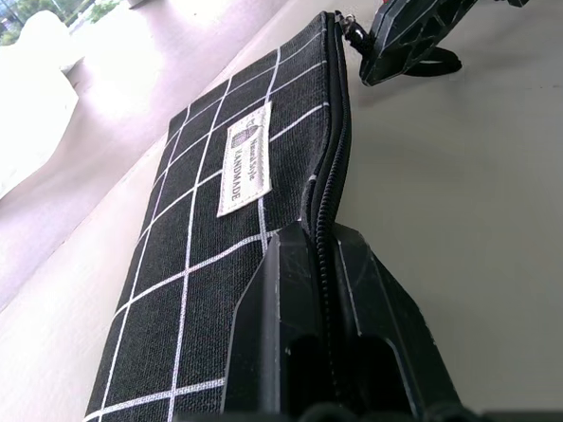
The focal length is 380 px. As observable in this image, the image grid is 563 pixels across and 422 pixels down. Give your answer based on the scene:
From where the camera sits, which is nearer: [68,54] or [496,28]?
[496,28]

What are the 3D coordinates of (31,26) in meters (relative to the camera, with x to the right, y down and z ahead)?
(-0.302, -0.224, 0.450)

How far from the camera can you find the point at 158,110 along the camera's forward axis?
293 mm

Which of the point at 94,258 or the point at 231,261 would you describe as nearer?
the point at 231,261

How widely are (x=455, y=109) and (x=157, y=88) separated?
0.810 feet

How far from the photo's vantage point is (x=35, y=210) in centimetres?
25.8

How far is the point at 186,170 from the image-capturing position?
0.174 metres

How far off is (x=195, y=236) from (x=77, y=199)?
0.154 meters

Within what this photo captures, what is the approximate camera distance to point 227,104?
0.194m

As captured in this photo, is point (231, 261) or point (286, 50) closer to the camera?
point (231, 261)

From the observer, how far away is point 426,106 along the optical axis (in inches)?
7.27

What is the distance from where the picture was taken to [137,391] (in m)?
0.112

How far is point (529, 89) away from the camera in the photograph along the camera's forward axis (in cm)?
16.8

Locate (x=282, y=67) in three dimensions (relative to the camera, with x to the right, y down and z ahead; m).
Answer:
(0.001, -0.069, 0.181)

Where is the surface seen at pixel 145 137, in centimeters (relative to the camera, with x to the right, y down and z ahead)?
(-9.8, -5.3, 27.0)

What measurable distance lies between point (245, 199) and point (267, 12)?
28.9 centimetres

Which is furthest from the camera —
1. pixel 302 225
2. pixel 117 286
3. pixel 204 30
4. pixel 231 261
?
pixel 204 30

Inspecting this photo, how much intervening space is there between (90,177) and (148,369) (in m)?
0.188

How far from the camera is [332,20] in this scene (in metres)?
0.180

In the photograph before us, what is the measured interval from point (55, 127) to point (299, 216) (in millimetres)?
275

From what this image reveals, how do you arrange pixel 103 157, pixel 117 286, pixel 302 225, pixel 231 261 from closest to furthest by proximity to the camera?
pixel 302 225
pixel 231 261
pixel 117 286
pixel 103 157

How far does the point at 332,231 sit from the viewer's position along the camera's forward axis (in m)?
0.086

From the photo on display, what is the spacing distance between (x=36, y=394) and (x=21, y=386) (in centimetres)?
1.2
